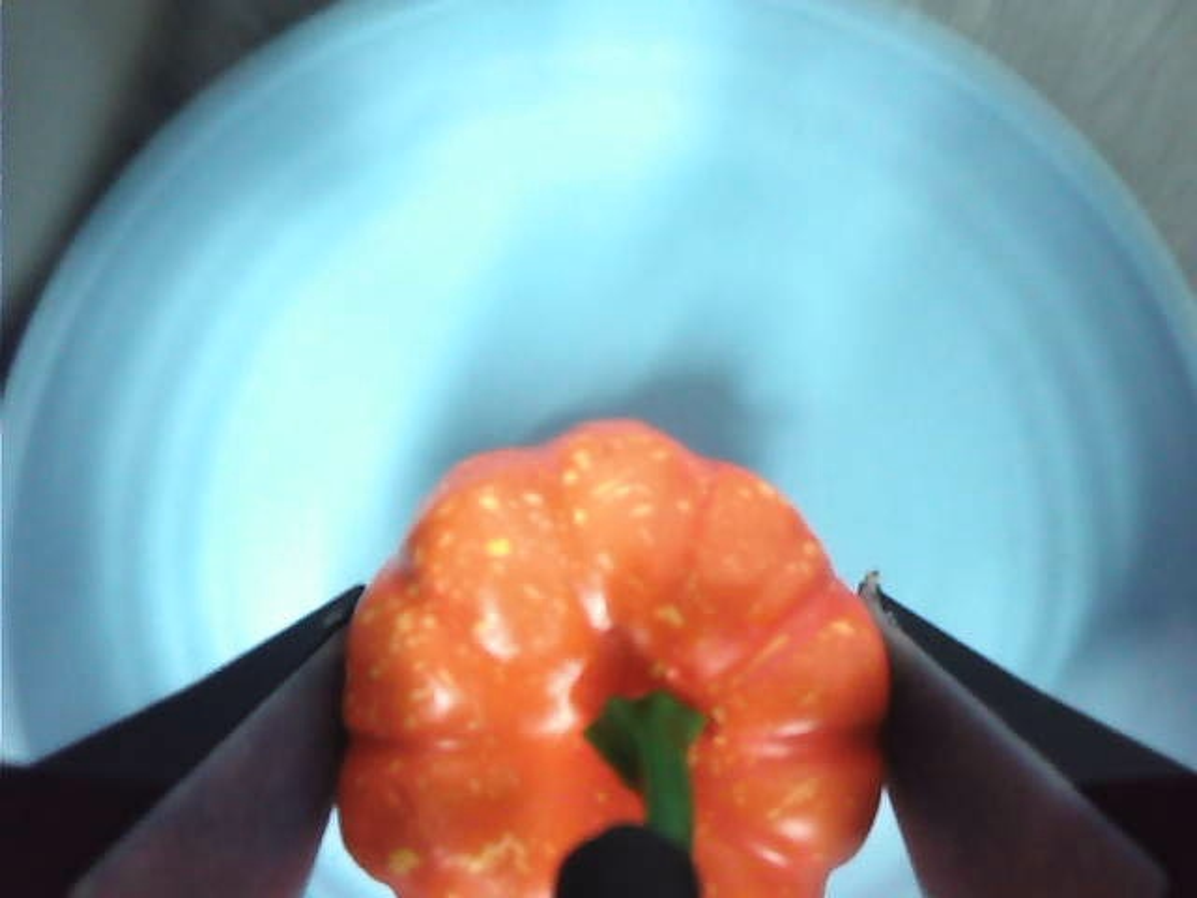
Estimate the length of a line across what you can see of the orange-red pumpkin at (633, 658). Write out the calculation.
Physical size: about 7.0 cm
Endpoints: (348, 658), (887, 658)
Apparent size = 887 - 348 = 539 px
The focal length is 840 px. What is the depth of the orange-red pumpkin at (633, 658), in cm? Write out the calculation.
Distance = focal length * physical size / apparent size = 840 * 7.0 / 539 = 10.9 cm
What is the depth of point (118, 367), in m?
0.14
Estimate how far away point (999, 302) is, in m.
0.16
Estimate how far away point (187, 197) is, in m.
0.14
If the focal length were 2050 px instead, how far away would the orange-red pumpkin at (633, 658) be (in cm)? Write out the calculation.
Distance = focal length * physical size / apparent size = 2050 * 7.0 / 539 = 26.6 cm
